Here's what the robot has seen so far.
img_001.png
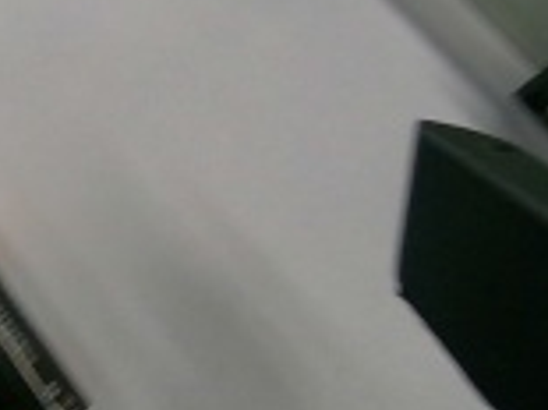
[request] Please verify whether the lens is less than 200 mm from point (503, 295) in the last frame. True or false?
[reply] true
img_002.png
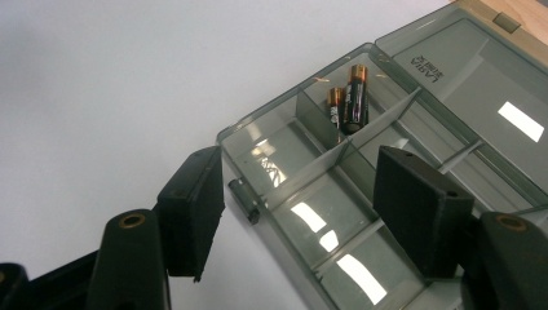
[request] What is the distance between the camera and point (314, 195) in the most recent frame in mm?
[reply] 196 mm
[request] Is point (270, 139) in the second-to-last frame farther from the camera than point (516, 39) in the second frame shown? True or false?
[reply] false
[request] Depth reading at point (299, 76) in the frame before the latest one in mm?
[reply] 177 mm
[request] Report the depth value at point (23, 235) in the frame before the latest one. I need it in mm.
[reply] 155 mm
